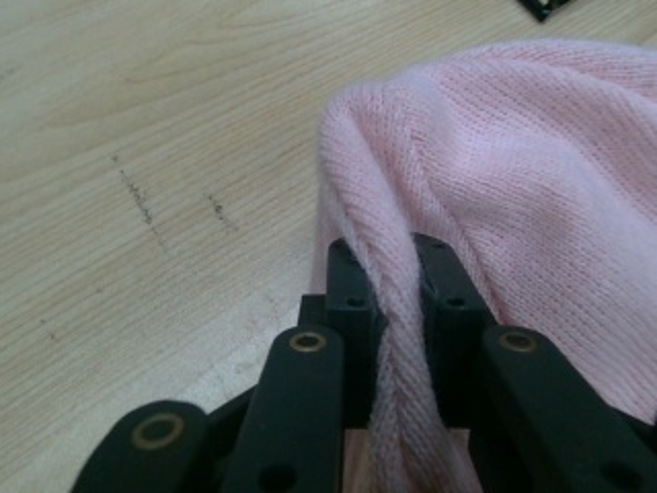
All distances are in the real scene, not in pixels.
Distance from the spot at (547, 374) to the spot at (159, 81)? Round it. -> 6 inches.
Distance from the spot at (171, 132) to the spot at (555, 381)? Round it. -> 6 inches.
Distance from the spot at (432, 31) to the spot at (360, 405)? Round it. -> 6 inches.
